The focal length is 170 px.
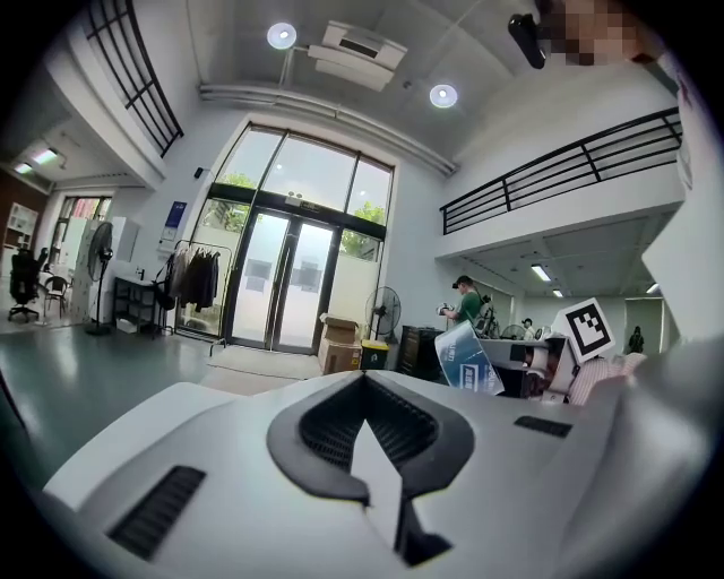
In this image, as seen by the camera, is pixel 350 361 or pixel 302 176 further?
pixel 302 176

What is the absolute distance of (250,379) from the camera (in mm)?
1607

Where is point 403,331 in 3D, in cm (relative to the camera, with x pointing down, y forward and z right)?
(74.0, 283.5, 70.3)

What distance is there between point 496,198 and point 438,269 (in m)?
1.821

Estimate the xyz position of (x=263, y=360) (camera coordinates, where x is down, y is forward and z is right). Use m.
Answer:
(1.028, 2.155, -1.422)

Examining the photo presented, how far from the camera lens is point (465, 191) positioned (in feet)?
10.228

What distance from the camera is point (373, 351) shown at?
223.6cm

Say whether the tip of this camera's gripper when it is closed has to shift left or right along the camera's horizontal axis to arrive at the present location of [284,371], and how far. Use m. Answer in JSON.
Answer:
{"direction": "left", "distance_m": 1.028}

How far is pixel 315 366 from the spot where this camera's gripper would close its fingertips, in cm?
261.7

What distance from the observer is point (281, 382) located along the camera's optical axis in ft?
5.661

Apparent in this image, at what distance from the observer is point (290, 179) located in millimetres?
2767

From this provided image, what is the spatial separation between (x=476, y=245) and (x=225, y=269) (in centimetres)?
422.7

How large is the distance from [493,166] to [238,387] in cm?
532.5

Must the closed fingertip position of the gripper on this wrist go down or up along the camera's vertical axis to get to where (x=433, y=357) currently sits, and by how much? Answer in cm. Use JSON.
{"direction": "down", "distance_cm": 106.6}

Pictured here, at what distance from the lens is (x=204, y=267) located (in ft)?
5.918

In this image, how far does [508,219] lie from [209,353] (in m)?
4.868

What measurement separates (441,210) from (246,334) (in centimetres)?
475.1

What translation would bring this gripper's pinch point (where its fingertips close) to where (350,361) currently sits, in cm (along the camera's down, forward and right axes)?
(91.7, 206.9, -16.9)

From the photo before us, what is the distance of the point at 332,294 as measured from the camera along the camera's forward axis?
117.61 inches

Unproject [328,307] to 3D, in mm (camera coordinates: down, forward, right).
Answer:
(321, 2957, -589)

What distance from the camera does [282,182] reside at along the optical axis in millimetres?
2714

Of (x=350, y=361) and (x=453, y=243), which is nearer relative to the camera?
(x=350, y=361)

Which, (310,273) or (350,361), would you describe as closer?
(350,361)

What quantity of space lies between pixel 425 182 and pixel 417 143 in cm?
92.9

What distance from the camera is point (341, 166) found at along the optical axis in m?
3.139
